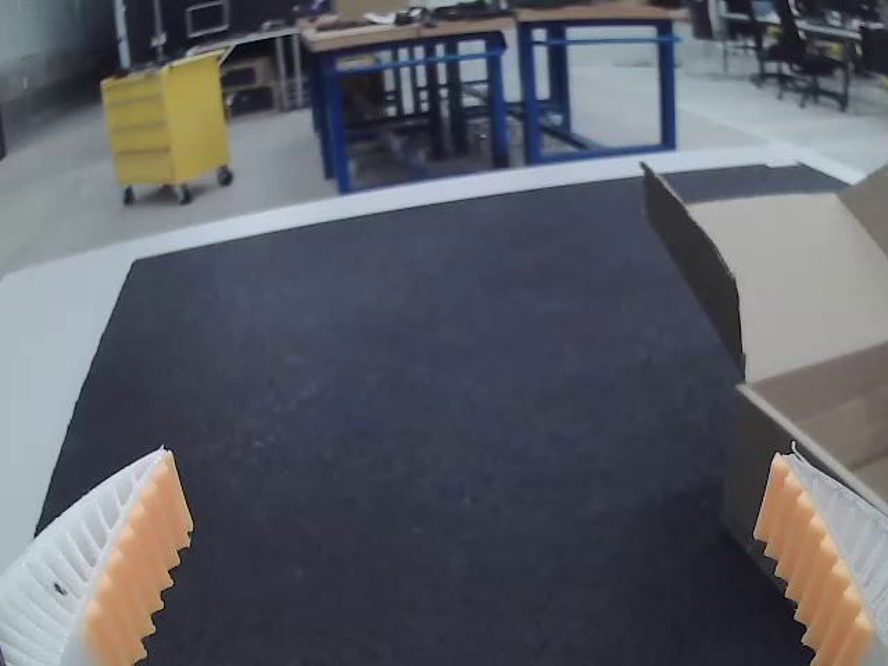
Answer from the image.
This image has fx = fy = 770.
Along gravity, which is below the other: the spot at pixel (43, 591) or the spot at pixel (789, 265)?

the spot at pixel (789, 265)

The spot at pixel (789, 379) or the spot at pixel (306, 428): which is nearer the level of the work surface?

the spot at pixel (306, 428)

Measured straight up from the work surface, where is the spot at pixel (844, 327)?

roughly 9.5 centimeters

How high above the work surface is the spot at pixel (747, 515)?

roughly 2.2 centimeters

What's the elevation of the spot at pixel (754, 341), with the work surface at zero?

roughly 9.8 centimeters

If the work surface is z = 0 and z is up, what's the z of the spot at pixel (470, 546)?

roughly 0.0 centimeters

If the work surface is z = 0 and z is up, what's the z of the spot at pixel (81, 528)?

roughly 21.0 centimeters

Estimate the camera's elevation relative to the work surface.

roughly 27.6 centimeters

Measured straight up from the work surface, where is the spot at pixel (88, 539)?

roughly 21.0 centimeters

